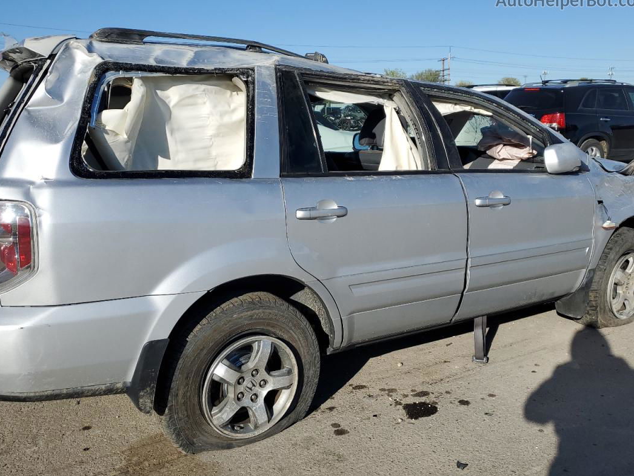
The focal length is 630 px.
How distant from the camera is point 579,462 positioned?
9.66 feet

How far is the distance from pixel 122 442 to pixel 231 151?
1.52m

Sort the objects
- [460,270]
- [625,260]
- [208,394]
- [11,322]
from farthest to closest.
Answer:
[625,260] → [460,270] → [208,394] → [11,322]

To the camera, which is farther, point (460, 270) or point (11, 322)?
point (460, 270)

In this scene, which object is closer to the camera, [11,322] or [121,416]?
[11,322]

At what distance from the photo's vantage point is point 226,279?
8.86 feet

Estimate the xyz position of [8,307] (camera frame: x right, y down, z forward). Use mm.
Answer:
(-1181, 265, 2383)

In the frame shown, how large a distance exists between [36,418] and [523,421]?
101 inches

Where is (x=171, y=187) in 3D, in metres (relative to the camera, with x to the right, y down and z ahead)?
(-0.61, -0.21, 2.60)

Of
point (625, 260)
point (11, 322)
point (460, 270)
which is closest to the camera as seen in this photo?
point (11, 322)

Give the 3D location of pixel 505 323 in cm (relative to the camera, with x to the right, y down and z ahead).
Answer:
(145, 66, 486)

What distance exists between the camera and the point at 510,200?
12.0 feet

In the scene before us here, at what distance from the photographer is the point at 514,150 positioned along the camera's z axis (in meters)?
4.38

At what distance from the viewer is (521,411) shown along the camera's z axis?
11.3 feet

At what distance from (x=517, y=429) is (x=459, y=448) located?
0.39 m

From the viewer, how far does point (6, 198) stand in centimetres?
235

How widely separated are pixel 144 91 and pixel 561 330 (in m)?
3.47

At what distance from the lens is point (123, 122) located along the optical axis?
2797mm

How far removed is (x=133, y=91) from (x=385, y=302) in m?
1.61

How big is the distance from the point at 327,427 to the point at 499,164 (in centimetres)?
221

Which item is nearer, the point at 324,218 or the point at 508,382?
the point at 324,218

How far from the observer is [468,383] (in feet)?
12.4

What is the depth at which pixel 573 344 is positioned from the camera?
14.4ft
